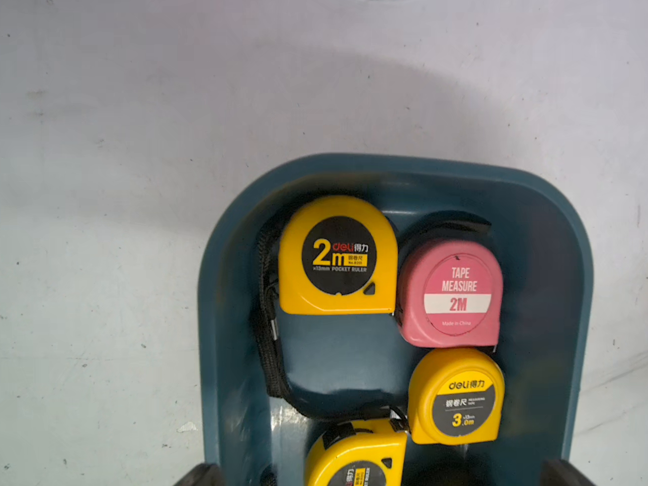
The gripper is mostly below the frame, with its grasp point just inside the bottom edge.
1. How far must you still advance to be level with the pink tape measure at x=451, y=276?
About 101 mm, forward only.
